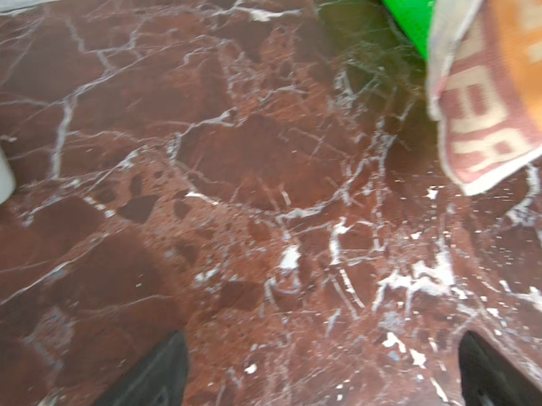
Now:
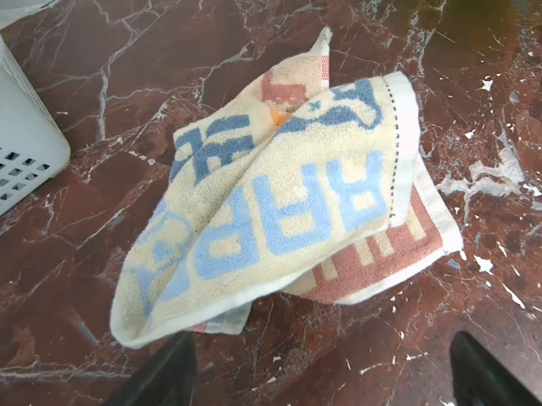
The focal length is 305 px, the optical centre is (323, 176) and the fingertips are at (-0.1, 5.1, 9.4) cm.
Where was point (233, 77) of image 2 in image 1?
[212, 139]
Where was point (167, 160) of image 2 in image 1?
[129, 213]
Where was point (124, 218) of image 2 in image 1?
[67, 273]
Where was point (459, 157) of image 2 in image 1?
[406, 255]
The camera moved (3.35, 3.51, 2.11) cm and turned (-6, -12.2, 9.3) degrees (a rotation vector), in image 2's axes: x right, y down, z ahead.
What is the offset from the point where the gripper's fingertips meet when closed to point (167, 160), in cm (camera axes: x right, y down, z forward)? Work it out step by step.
In image 1: (129, 213)
Lens distortion: small
Corrected for the turn = (129, 213) rotated by (6, 12.2, -9.3) degrees = (217, 201)
Shift in x = 217 - 167 = 50 px
Pixels from centre = 217 - 323 = -106 px
Depth = (focal length × move right - pixels from centre × move ahead) / shift = (305 × 3.35 - (-106) × 2.11) / 50 = (1021.75 - (-223.66)) / 50 = 1245.41 / 50 = 24.9 cm
Right of the camera = (x - centre x) × depth / focal length = (167 - 323) × 24.9 / 305 = -12.7 cm
Down from the camera = (y - centre y) × depth / focal length = (160 - 176) × 24.9 / 305 = -1.3 cm
From the fingertips = (right, down, depth) - fingertips = (-12.7, -1.3, 24.9) - (-0.1, 5.1, 9.4) = (-12.6, -6.4, 15.5) cm
Would the fingertips close on that exact spot? no
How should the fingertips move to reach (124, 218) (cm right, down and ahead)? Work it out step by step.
In image 1: (67, 273)
Lens distortion: small
Corrected for the turn = (67, 273) rotated by (6, 12.2, -9.3) degrees = (180, 258)
Shift in x = 180 - 124 = 56 px
Pixels from centre = 180 - 323 = -143 px
Depth = (focal length × move right - pixels from centre × move ahead) / shift = (305 × 3.35 - (-143) × 2.11) / 56 = (1021.75 - (-301.73)) / 56 = 1323.48 / 56 = 23.6 cm
Right of the camera ≈ -15.5 cm
Down from the camera ≈ 3.0 cm
From the fingertips = (right, down, depth) - fingertips = (-15.5, 3.0, 23.6) - (-0.1, 5.1, 9.4) = (-15.4, -2.1, 14.2) cm
Would the fingertips close on that exact spot? no
